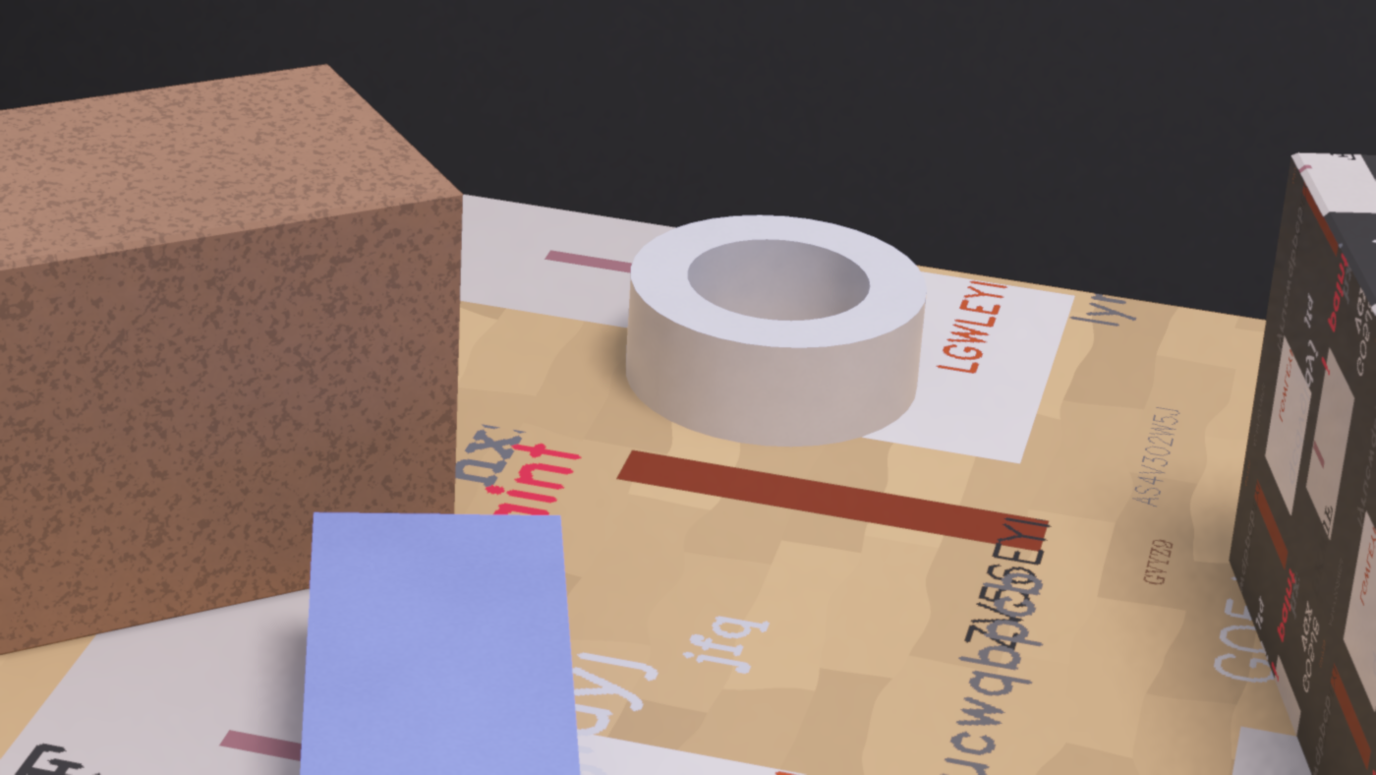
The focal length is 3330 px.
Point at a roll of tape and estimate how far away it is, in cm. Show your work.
Pixel: (772, 360)
Opposite edges: (628, 318), (921, 343)
Size in pixels = sqrt((921 - 628)^2 + (343 - 318)^2) = 294 px
Real size ≈ 5.1 cm
Distance = focal length * real size / size in pixels = 3330 * 5.1 / 294 = 57.8 cm
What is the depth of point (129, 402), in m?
0.486
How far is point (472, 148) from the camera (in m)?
0.886
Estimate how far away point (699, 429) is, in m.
0.568
